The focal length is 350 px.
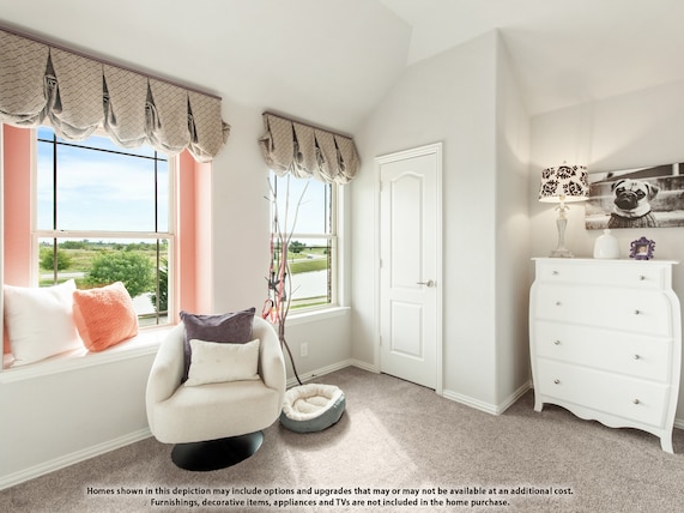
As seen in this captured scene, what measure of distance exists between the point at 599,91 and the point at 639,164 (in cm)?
65

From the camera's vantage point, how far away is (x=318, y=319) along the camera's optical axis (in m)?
3.44

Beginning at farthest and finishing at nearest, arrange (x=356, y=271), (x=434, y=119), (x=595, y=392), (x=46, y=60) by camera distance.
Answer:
(x=356, y=271) → (x=434, y=119) → (x=595, y=392) → (x=46, y=60)

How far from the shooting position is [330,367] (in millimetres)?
3564

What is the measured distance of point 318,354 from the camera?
3459 mm

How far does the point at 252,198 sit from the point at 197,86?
2.96ft

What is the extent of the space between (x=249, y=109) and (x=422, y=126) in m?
1.50

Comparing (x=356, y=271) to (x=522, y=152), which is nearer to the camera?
(x=522, y=152)

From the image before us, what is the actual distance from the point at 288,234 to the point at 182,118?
132cm

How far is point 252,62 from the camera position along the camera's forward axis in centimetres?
263

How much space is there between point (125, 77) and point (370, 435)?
2831 millimetres

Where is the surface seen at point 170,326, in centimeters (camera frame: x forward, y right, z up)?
(277, -137, -56)

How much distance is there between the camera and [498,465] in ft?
6.85

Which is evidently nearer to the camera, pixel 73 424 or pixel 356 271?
pixel 73 424

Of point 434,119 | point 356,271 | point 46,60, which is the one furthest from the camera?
point 356,271

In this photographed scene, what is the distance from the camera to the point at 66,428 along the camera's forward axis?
6.59 ft

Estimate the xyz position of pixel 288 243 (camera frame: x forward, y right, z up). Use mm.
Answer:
(3266, -505, 116)

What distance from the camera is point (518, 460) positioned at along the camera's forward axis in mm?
2139

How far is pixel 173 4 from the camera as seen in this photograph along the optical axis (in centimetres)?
210

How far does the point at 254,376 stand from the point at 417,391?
5.12ft

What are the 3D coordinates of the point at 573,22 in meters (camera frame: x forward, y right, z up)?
(2.46, 1.57, 1.59)

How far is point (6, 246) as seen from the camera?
2047 millimetres

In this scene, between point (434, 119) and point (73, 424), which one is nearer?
point (73, 424)
